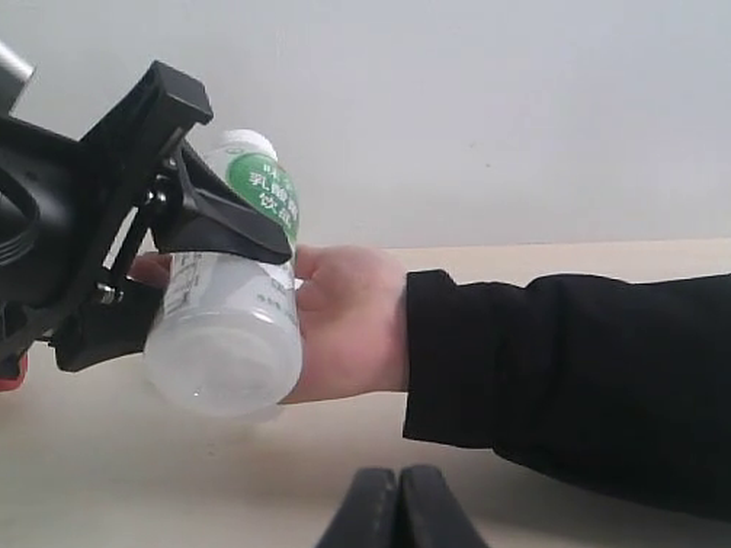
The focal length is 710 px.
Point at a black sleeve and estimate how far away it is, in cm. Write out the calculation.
Pixel: (696, 396)
Edges: (629, 284), (629, 499)
Size in pixels = 499 − 284 = 215 px
Actual size ≈ 10.4 cm
Depth = focal length × actual size ÷ size in pixels = 710 × 10.4 ÷ 215 = 34.3 cm
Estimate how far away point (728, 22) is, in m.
0.599
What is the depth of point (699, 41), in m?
0.607
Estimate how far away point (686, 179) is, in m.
0.675
